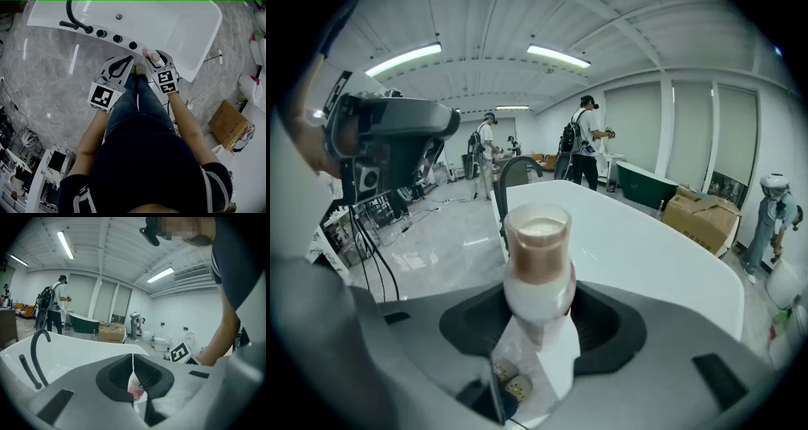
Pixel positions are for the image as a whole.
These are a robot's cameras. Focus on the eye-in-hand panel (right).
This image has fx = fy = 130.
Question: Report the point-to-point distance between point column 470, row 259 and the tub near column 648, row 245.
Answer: approximately 1458mm

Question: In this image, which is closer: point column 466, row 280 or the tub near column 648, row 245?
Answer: the tub near column 648, row 245

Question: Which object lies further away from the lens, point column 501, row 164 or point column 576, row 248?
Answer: point column 501, row 164

